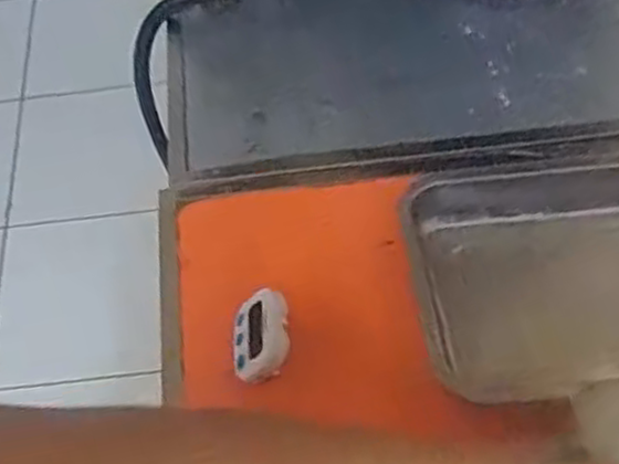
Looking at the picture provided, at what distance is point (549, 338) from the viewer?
714 millimetres

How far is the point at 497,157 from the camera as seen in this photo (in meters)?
0.751

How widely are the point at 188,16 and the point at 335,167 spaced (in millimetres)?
276

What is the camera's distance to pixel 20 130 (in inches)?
77.17

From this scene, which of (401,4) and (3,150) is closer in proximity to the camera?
(401,4)

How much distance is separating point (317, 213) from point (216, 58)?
0.289 metres

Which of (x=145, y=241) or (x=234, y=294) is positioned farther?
(x=145, y=241)

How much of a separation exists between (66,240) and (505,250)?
132.4cm

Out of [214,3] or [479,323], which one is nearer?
[479,323]

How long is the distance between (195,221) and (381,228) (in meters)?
0.169

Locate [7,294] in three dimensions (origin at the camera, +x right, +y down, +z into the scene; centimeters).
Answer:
(-69.8, 14.4, 183.9)

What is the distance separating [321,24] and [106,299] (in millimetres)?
1168

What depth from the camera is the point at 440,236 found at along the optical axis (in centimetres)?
70.7

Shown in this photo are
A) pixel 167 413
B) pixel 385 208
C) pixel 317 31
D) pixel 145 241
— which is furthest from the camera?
pixel 145 241

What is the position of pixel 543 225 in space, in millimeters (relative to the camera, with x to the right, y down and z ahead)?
(208, -5, 723)

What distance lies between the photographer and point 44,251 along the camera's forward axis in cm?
182.3

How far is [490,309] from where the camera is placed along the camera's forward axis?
0.718 m

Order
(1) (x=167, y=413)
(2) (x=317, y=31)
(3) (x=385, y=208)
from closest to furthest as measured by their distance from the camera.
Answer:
(1) (x=167, y=413)
(3) (x=385, y=208)
(2) (x=317, y=31)

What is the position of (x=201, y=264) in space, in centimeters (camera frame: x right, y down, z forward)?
(-9.6, 2.9, 71.4)

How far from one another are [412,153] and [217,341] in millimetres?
261

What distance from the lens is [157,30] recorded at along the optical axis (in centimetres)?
89.5

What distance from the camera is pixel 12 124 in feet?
6.441

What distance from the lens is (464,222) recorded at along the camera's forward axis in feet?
2.336
